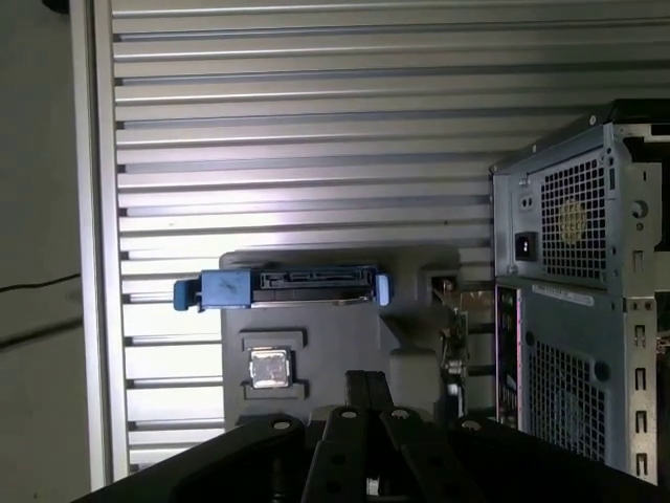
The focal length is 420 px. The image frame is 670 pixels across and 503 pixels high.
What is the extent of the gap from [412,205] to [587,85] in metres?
0.195

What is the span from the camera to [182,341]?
37.9 cm

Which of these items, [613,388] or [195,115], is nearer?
[613,388]

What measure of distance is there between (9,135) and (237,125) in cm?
115.3

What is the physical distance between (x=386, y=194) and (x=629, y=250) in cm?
20.7

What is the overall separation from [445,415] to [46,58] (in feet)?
4.578

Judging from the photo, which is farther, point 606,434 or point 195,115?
point 195,115

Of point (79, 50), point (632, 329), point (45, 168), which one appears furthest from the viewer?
point (45, 168)

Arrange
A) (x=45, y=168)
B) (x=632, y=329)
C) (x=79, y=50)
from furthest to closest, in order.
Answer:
(x=45, y=168) → (x=79, y=50) → (x=632, y=329)

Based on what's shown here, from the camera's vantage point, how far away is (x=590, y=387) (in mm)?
238

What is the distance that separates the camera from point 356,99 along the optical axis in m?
0.378

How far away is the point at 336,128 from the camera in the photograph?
1.241 feet

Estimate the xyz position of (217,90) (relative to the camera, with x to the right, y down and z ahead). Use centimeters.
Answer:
(-10.8, -15.1, 37.7)

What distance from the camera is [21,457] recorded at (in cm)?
116.8

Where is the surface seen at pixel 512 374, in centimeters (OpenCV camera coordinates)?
(14.5, 9.8, 33.8)

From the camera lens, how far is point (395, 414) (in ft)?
0.383

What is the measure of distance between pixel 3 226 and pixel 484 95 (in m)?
1.326

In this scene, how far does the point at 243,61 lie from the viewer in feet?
1.235

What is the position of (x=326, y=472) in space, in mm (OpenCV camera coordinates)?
(-2, 44, 84)

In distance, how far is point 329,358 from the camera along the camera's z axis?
0.373m

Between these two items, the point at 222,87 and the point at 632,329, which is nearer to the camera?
the point at 632,329

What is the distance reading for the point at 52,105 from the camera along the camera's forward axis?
1.146 m

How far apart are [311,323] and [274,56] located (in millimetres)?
245
